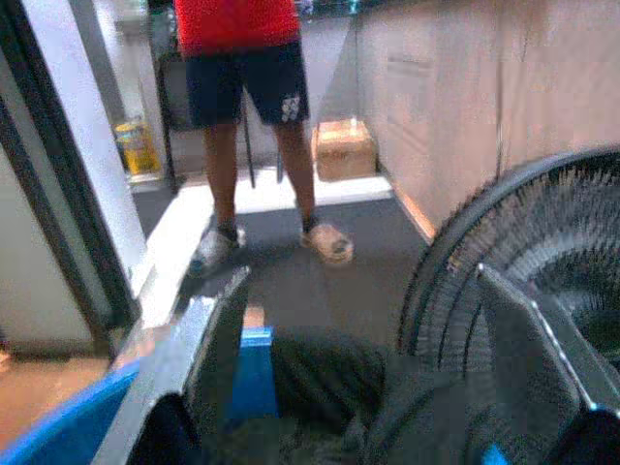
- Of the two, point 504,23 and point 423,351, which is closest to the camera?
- Point 423,351
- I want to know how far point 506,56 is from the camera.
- Roughly 31.1 in
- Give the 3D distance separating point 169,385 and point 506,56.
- Roughly 36.0 in
